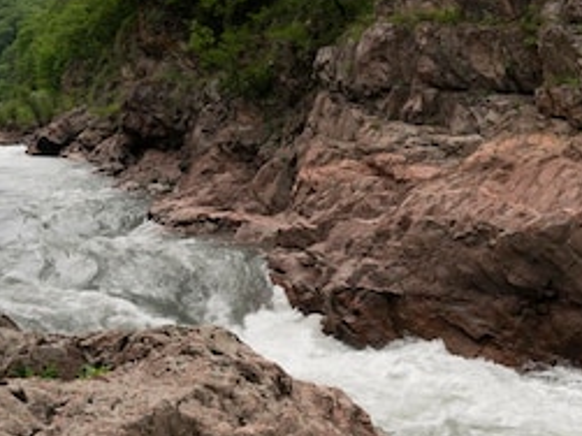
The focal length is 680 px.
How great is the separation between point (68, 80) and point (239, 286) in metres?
41.2

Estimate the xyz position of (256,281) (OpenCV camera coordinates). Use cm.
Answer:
(-78, 153, 1600)

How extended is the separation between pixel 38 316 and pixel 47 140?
30804 millimetres

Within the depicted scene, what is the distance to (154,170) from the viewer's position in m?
30.0

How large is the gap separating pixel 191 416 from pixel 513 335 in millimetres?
8484

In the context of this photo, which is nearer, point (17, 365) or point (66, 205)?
point (17, 365)

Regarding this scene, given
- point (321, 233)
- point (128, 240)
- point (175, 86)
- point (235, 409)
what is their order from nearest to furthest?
point (235, 409), point (321, 233), point (128, 240), point (175, 86)

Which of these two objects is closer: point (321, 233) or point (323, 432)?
point (323, 432)

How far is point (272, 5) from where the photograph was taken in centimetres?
2658

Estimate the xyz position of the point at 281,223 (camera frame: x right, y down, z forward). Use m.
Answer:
(-0.21, 0.22, 18.54)

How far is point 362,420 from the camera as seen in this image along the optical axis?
18.4 ft

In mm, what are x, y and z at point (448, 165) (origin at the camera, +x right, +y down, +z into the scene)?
(3439, -1089, 14835)

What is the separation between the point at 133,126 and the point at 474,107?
781 inches

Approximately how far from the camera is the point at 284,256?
15.7 metres

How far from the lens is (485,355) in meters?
11.8

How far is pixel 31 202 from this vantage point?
992 inches

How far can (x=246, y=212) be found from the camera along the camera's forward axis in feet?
71.1

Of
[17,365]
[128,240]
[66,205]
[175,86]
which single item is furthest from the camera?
[175,86]

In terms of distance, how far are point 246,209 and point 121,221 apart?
4.02 m

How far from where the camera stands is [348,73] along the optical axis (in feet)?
64.0

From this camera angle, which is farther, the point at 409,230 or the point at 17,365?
the point at 409,230

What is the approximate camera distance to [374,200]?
15406 millimetres

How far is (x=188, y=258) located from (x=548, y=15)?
10.4 meters
